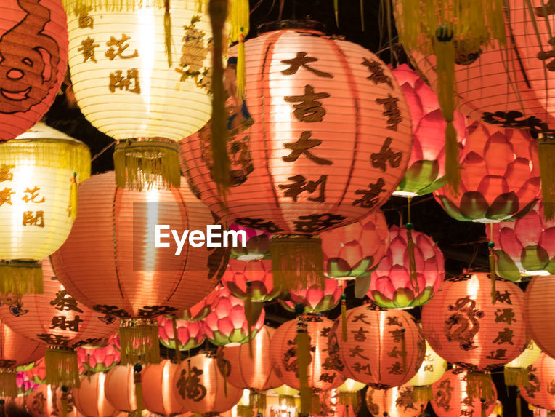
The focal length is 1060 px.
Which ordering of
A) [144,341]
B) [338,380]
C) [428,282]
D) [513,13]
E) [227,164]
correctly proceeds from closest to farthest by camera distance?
1. [227,164]
2. [513,13]
3. [144,341]
4. [428,282]
5. [338,380]

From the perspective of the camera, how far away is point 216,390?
31.3 ft

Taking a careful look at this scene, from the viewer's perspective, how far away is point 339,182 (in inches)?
128

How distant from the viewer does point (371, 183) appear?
3307 mm

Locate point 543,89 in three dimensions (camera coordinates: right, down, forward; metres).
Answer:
(0.62, -0.28, 2.48)

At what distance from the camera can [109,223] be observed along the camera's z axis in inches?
169

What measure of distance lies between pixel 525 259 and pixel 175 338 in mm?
2066

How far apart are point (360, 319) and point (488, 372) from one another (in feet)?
3.37

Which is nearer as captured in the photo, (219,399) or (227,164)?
(227,164)

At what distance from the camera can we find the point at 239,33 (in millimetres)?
3157

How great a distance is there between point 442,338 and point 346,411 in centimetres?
424

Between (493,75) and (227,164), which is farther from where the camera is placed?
(493,75)

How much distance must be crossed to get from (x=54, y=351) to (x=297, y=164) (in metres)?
2.77

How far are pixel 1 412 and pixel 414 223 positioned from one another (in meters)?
8.06

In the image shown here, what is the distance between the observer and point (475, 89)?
8.48 ft

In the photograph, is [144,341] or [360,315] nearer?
[144,341]

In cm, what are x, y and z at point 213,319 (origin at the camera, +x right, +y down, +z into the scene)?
(-51, 89, 852)

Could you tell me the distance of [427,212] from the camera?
33.6 feet

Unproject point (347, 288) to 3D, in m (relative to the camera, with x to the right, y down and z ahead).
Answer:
(0.82, 0.93, 12.32)

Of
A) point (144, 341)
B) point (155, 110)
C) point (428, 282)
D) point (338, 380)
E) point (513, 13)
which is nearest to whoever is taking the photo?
point (513, 13)

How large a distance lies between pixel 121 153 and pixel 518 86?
4.16ft

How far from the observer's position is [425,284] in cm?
664

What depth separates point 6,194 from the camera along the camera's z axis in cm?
425
